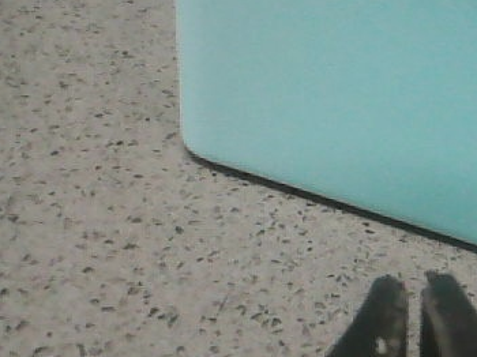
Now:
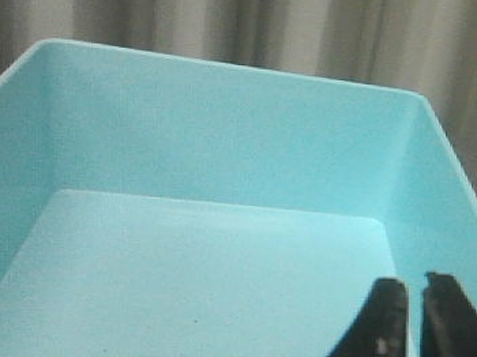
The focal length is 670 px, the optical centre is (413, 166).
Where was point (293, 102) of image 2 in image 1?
out of view
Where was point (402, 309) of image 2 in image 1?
on the gripper
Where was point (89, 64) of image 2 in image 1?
out of view
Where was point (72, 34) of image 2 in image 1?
out of view
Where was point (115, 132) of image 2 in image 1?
out of view
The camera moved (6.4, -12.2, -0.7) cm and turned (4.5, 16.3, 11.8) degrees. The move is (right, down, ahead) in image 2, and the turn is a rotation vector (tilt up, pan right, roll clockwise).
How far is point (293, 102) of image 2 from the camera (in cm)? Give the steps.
Same point in image 1: out of view, so can't triangulate
Depth: about 43.2 cm
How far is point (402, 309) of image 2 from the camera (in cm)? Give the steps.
Same point in image 1: it moves with the camera, so can't triangulate
Depth: about 9.9 cm
